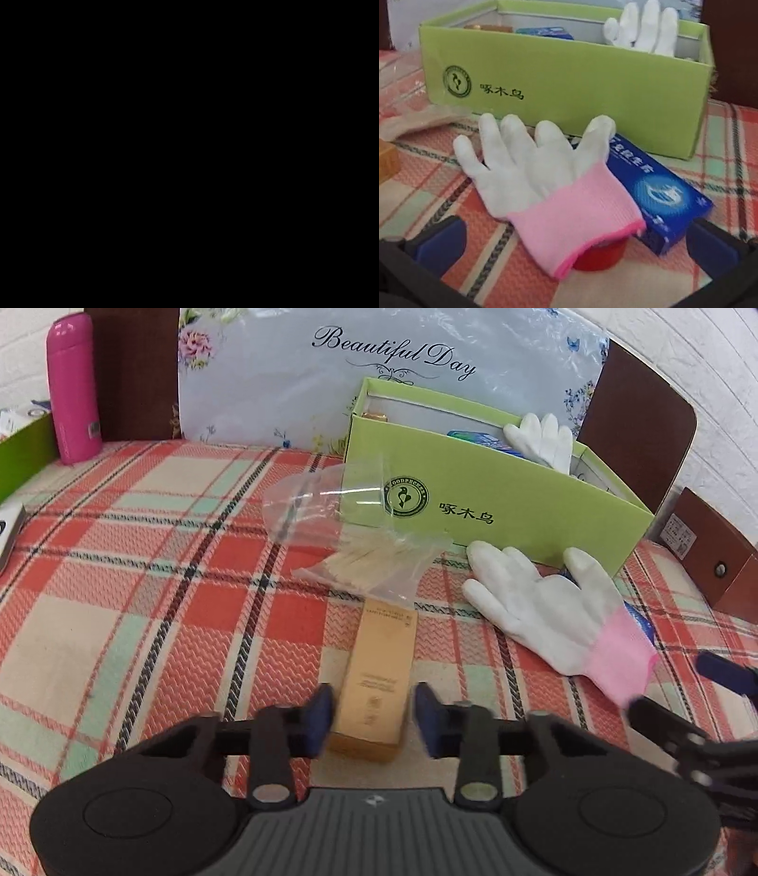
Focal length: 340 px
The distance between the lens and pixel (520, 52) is 28.3 centimetres.
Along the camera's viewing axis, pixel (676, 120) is 26.9 centimetres out.
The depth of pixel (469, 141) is 26.7 centimetres.
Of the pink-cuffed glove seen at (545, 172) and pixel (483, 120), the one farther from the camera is pixel (483, 120).
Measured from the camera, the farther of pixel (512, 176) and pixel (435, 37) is pixel (435, 37).
